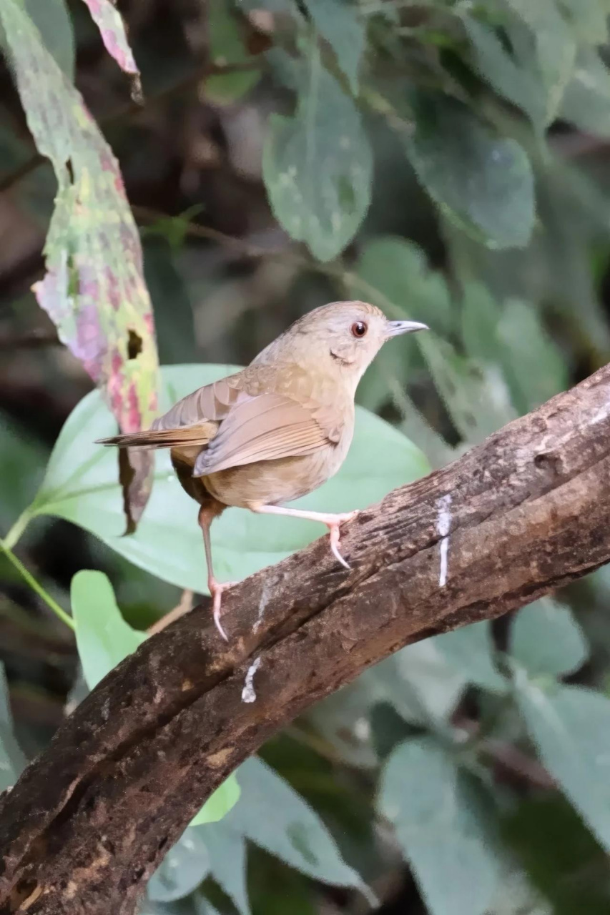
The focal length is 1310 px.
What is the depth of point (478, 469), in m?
0.395
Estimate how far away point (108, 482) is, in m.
0.509
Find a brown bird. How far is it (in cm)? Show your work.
Position in the image: (273, 423)
Endpoints: (199, 522), (377, 310)
Size in pixels = √((377 − 199)² + (522 − 310)²) = 277 px
Real size ≈ 9.5 cm
Depth = focal length × real size ÷ size in pixels = 1310 × 9.5 ÷ 277 = 44.9 cm
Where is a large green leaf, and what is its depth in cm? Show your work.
Position in the image: (176, 510)
Endpoints: (36, 497), (426, 472)
Size in pixels = √((426 − 36)² + (497 − 472)²) = 391 px
Real size ≈ 15.3 cm
Depth = focal length × real size ÷ size in pixels = 1310 × 15.3 ÷ 391 = 51.3 cm
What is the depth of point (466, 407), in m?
0.647
